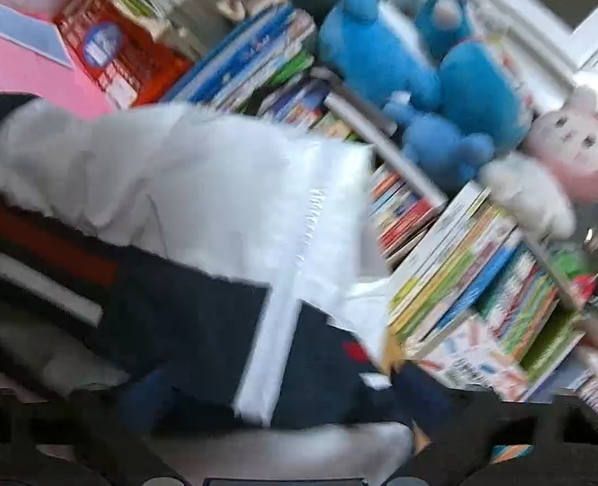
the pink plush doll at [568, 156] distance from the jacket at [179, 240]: 52.1 cm
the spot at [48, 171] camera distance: 16.2 cm
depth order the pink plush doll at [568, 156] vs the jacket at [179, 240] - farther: the pink plush doll
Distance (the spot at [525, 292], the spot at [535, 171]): 16.0 cm
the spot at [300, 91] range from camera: 51.5 cm
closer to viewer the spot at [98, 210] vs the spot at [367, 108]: the spot at [98, 210]
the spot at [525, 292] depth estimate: 46.6 cm
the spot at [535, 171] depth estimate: 48.4 cm
